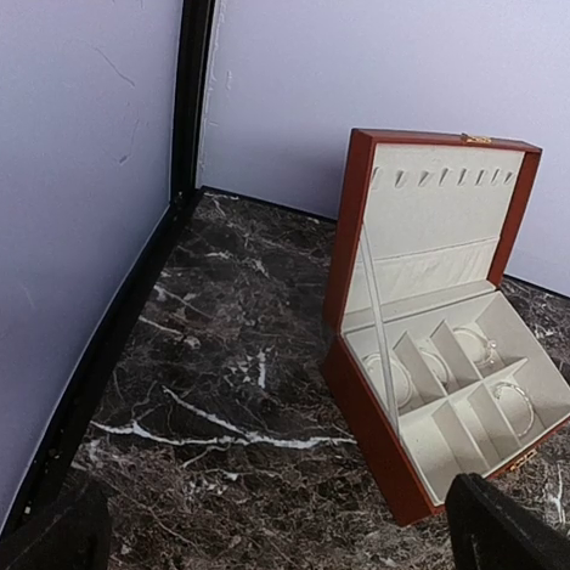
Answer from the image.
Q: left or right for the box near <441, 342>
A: Right
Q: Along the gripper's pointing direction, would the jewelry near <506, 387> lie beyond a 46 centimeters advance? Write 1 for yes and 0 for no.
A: 0
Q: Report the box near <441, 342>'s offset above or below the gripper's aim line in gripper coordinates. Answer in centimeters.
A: 14.1 centimeters down
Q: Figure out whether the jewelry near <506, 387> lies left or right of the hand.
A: Right
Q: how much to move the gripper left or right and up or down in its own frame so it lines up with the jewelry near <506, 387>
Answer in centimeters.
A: 26.4 centimeters right; 18.5 centimeters down
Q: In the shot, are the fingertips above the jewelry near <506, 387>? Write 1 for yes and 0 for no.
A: 0
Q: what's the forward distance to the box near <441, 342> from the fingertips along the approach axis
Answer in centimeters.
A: 30.4 centimeters
